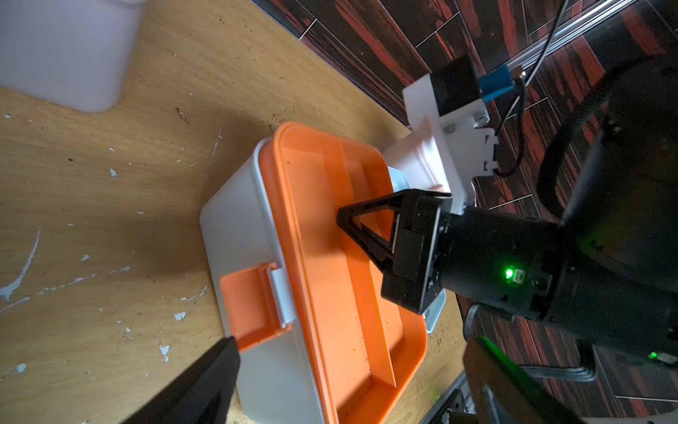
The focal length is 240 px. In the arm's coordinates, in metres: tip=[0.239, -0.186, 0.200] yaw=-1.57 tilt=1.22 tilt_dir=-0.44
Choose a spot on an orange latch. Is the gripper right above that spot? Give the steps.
Orange latch: at (254, 304)
Where the gripper would land: (181, 360)
Error right in the image: about -0.009 m, after correcting for the viewing angle (in raw pixels, the point is right of the landing spot)
Error up in the image: about 0.024 m
Image right, in the arm's axes = (cos(yaw), sin(yaw)) = (cos(-1.57), sin(-1.57)) = (0.001, -1.000)
Image up, in the arm's axes = (-sin(yaw), cos(yaw)) = (1.000, 0.001)
Move = error right * image right + error up * image up = -0.009 * (0.001, -1.000) + 0.024 * (1.000, 0.001) = (0.024, 0.009) m
Target = tip + move = (0.239, -0.186) + (0.024, 0.009) = (0.263, -0.177) m
Length of the move = sqrt(0.024^2 + 0.009^2) = 0.026 m
Lined up (within 0.02 m)? 0.026 >= 0.02, so no
